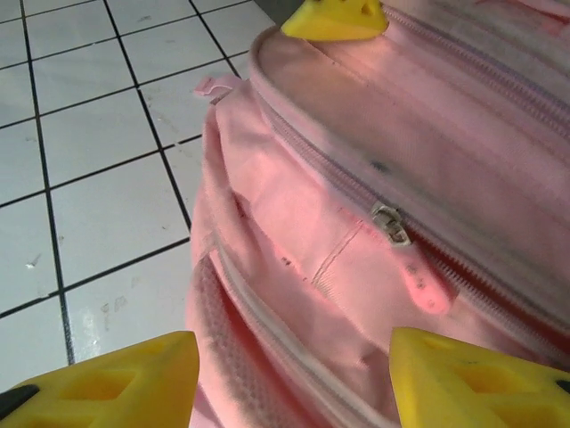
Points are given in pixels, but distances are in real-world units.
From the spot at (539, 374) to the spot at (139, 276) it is 24 centimeters.
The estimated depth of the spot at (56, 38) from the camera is 41 centimeters.
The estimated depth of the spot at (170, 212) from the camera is 28 centimeters.
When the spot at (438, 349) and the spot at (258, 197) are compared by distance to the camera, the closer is the spot at (438, 349).
